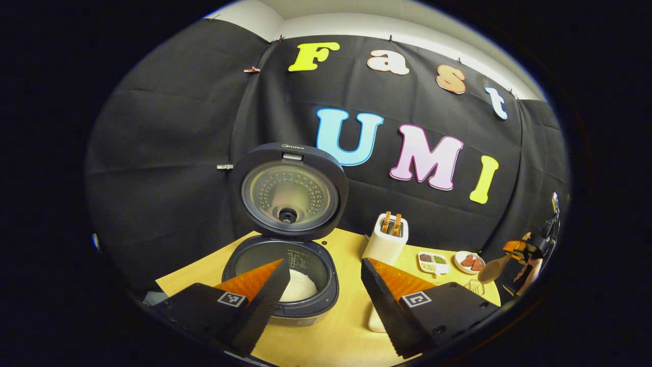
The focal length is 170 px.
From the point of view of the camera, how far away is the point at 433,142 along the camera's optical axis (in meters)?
0.645

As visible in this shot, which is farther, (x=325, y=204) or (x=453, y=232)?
(x=453, y=232)

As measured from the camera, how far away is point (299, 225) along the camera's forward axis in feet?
1.200

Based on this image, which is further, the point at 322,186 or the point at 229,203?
the point at 229,203

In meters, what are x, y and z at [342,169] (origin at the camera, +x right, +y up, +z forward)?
(0.025, 0.032, 0.279)

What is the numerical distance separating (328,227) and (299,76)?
37.51 inches

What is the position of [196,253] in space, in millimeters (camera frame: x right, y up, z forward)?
(-786, -461, 661)

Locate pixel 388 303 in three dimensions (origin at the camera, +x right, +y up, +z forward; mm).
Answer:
(37, -79, 68)

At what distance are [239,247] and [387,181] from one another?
2.232ft

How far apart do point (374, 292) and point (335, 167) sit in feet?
0.720

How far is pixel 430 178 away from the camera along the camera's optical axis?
68.1 cm

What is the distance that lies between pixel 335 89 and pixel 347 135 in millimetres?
304

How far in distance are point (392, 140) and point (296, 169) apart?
594 millimetres

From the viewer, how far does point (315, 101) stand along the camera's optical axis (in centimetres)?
76.6

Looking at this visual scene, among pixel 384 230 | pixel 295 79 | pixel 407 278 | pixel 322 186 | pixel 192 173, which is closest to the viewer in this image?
pixel 407 278

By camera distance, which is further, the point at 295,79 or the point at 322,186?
the point at 295,79

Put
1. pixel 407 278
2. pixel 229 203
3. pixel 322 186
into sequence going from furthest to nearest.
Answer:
pixel 229 203 > pixel 322 186 > pixel 407 278

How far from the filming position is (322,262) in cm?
32.6

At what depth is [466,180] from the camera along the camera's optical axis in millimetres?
614

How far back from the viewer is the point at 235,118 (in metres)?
0.811

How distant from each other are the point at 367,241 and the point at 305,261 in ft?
1.400

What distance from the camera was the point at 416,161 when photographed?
2.257 feet

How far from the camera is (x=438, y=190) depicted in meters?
0.674
